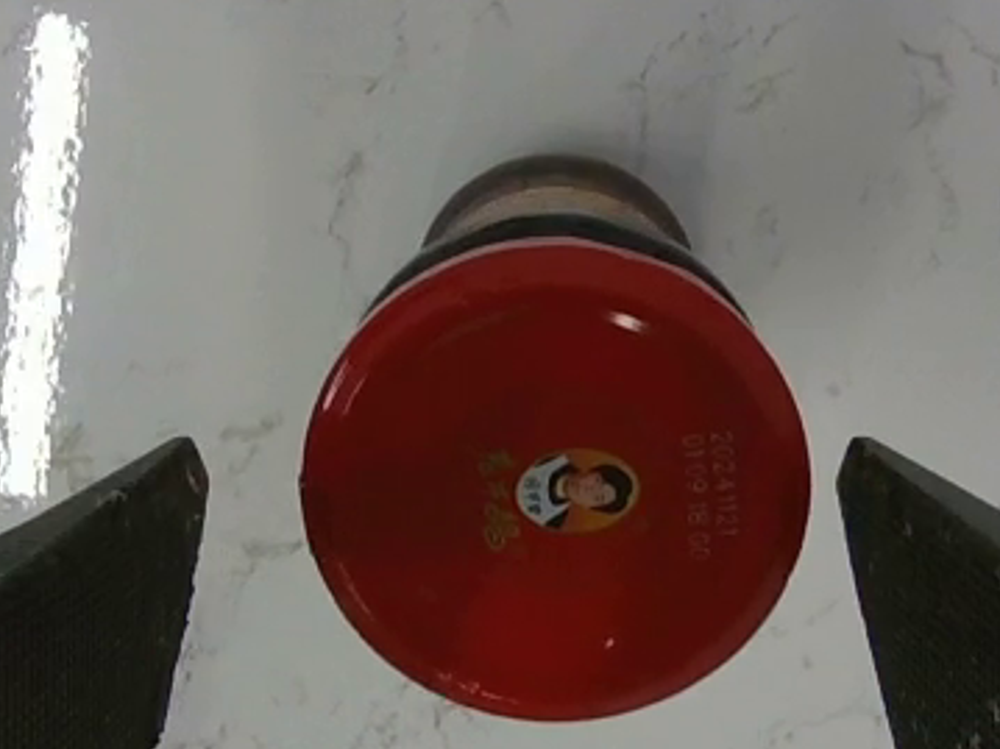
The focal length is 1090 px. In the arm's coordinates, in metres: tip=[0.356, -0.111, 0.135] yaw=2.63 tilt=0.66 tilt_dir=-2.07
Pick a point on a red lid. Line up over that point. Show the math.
Red lid: at (555, 474)
Going straight down, the gripper lands at: (516, 468)
Offset right in the picture: about 0.004 m
Offset up in the picture: about 0.002 m
Picture right, in the arm's axes = (cos(yaw), sin(yaw)) = (cos(2.63), sin(2.63)) = (-0.872, 0.490)
Picture up, in the arm's axes = (-sin(yaw), cos(yaw)) = (-0.490, -0.872)
Move = offset right * picture right + offset up * picture up = 0.004 * (-0.872, 0.490) + 0.002 * (-0.490, -0.872) = (-0.004, 0.000) m
Goal = tip + move = (0.356, -0.111) + (-0.004, 0.000) = (0.352, -0.111) m
Length of the move = sqrt((-0.004)^2 + 0.000^2) = 0.004 m
Lined up already (within 0.02 m)? 0.004 < 0.02, so yes
